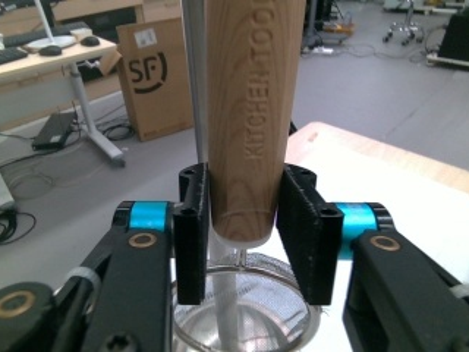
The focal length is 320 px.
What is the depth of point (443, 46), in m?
2.642
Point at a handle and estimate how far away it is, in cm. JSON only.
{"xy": [254, 27], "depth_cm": 7.8}
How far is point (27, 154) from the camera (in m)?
1.904
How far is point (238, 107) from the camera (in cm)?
8.8
